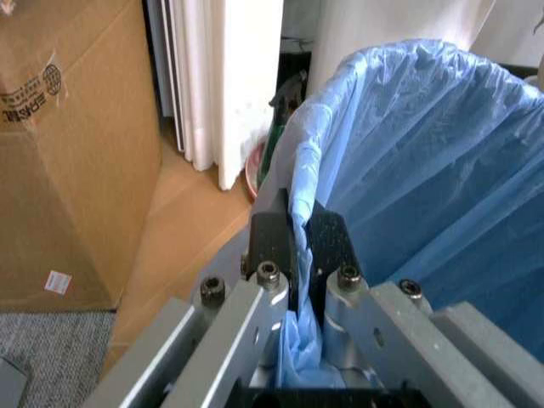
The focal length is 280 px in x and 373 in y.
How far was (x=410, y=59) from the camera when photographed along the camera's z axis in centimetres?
15.2

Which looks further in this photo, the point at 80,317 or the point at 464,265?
the point at 80,317

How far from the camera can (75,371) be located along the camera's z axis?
43.8 cm

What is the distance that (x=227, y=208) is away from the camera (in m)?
0.64

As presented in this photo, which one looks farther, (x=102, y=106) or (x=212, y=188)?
(x=212, y=188)

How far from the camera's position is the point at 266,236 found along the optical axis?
0.10 metres

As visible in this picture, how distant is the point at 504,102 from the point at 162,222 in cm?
57.7

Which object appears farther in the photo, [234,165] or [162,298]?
[234,165]

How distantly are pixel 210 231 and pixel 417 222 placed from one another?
17.91 inches

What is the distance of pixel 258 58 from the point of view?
0.57m

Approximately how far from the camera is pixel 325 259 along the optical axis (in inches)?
3.68

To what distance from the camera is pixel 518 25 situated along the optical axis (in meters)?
1.06

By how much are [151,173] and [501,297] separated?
0.60m

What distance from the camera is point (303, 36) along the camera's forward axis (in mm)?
956

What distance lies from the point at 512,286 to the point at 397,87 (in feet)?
0.49

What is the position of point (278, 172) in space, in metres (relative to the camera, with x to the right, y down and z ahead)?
(0.004, -0.012, 0.138)

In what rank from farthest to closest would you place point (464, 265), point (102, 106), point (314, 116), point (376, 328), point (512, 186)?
point (102, 106), point (464, 265), point (512, 186), point (314, 116), point (376, 328)

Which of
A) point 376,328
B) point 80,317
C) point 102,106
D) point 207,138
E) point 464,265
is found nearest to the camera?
point 376,328

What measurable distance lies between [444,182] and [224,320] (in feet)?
0.64

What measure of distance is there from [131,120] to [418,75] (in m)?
0.48

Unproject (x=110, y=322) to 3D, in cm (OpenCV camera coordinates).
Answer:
(-28.0, 15.5, 48.2)

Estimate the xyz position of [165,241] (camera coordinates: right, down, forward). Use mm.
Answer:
(-219, 58, 575)

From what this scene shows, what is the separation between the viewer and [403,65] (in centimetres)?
15.3
